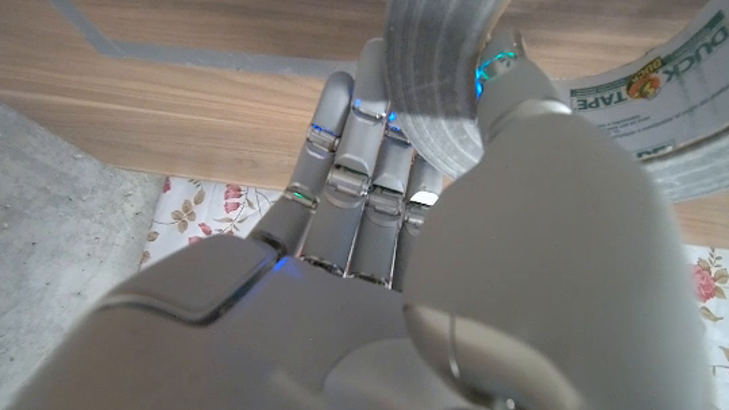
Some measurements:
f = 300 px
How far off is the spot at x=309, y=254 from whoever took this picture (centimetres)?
11.0 centimetres
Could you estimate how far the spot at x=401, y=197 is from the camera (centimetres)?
13.0 centimetres
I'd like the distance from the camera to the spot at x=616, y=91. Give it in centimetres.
10.8 centimetres
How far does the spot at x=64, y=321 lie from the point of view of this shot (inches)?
19.1 inches
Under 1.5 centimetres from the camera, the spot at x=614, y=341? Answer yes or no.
no
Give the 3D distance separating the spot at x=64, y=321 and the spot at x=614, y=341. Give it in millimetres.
679 millimetres
